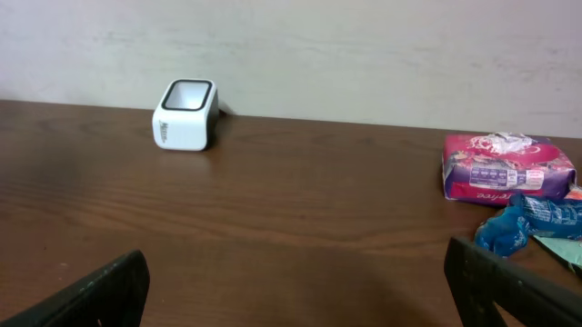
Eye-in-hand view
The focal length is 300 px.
Relative to the camera, the blue packet at (536, 222) sits at a depth of 32.3 centimeters.
The distance from the camera to the pink packet at (507, 168) is 35.4 centimeters.
Depth comparison of the white scanner at (186, 114) and the point at (274, 203): the farther is the white scanner at (186, 114).
Of the two, the point at (244, 275) and the point at (533, 76), the one nearest the camera is the point at (244, 275).
The point at (356, 38) sits 52.5 centimeters from the camera.
In this image, the depth of the point at (185, 207) is roughly 36.9 centimeters.
Of the point at (503, 144) and the point at (370, 64), the more remote from the camera is the point at (370, 64).
